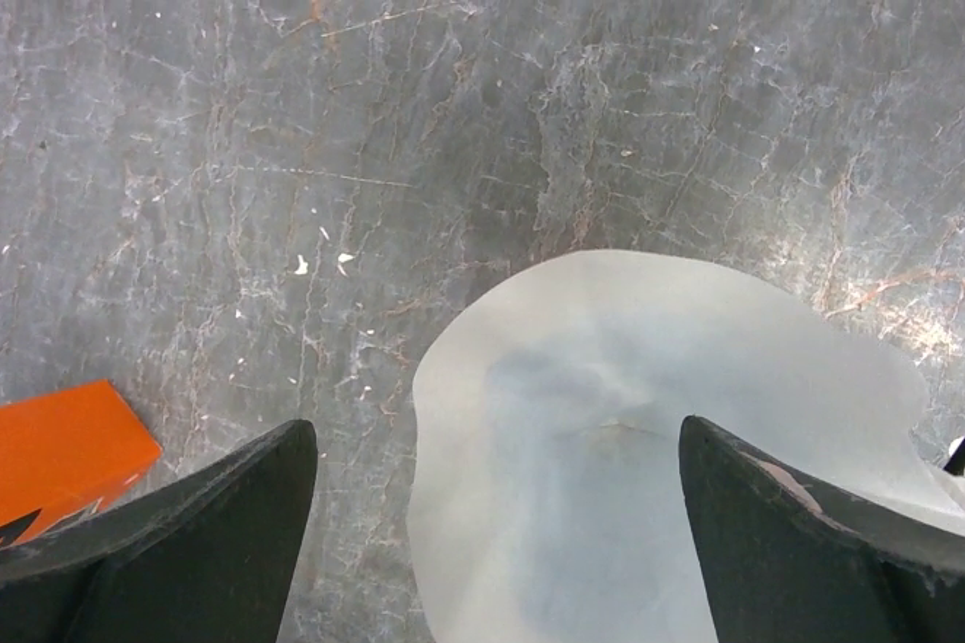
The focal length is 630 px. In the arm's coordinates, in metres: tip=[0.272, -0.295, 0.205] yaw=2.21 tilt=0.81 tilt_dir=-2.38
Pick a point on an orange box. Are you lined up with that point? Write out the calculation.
Orange box: at (48, 455)
Where the gripper would land if lowered vertically: (541, 357)
Error right in the image: about -0.229 m
Error up in the image: about -0.042 m
Image right, in the arm's axes = (cos(yaw), sin(yaw)) = (cos(2.21), sin(2.21)) = (-0.597, 0.803)
Image up, in the arm's axes = (-sin(yaw), cos(yaw)) = (-0.803, -0.597)
Move = error right * image right + error up * image up = -0.229 * (-0.597, 0.803) + (-0.042) * (-0.803, -0.597) = (0.170, -0.159) m
New position = tip + move = (0.272, -0.295) + (0.170, -0.159) = (0.442, -0.454) m
Length of the move = sqrt(0.170^2 + (-0.159)^2) = 0.233 m
Lined up (within 0.02 m)? 0.233 >= 0.02, so no
